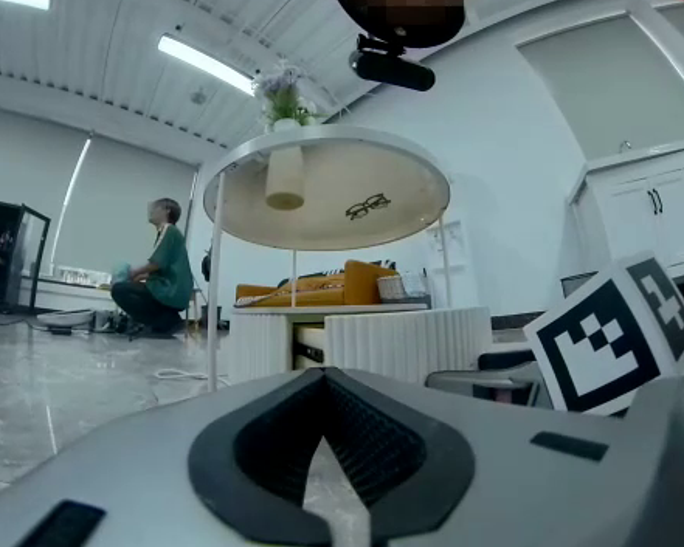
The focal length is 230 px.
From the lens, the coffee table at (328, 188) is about 19 inches away.
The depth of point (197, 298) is 101 inches.
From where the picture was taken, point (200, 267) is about 116 inches away.
